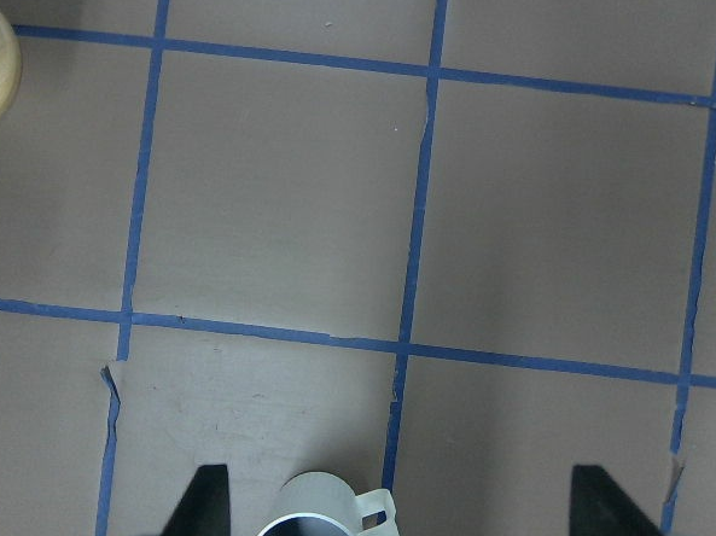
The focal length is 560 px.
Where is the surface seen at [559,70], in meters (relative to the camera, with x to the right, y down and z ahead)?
(0.173, -0.170, 0.483)

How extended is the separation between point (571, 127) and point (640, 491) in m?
0.32

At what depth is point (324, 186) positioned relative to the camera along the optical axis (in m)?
0.48

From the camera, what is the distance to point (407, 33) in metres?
0.48

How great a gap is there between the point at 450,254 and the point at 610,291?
0.14m

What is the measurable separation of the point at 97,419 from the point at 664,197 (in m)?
0.53

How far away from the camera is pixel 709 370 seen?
0.48 m

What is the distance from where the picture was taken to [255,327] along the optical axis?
48.1 cm

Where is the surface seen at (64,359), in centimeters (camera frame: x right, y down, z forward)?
(-25.5, 7.9, 48.1)

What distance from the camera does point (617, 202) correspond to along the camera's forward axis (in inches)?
18.92

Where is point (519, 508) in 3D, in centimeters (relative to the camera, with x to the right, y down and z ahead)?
(13.9, 20.7, 47.7)

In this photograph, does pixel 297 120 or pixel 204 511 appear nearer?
pixel 204 511

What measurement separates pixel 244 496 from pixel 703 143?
0.50 metres

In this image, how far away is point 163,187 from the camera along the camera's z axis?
484 millimetres

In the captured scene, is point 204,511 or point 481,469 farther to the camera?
point 481,469

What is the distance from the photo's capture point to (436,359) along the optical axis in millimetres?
480

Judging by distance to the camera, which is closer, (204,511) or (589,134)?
(204,511)

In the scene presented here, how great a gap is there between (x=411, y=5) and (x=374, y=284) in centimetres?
24.3

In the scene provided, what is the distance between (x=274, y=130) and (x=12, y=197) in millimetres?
236

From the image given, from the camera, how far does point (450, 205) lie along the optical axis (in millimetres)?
482

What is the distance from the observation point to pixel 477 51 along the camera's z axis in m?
0.48
